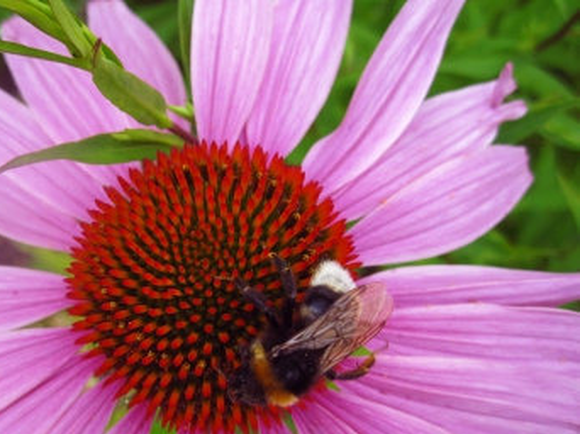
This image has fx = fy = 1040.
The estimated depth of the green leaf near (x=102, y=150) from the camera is 10.7 cm.
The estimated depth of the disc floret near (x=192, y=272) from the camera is 11.8 cm.
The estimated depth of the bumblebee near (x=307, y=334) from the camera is 10.9 cm.
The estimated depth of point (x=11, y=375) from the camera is 12.4 cm.
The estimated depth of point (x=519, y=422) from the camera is 11.3 cm.
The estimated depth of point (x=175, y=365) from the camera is 11.7 cm.
